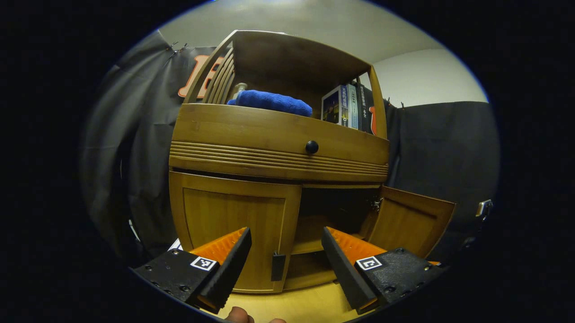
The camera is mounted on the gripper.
So how far away from us is the dark handle @ (278, 266) in this picture?
It's roughly 11.2 inches from the lens.
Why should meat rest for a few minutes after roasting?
Resting helps the meat hold on to its juices when it is cut.
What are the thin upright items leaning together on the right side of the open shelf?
Books
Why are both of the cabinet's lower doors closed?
They aren't both closed; the right door is open.
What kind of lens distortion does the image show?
Fisheye, with dark corners
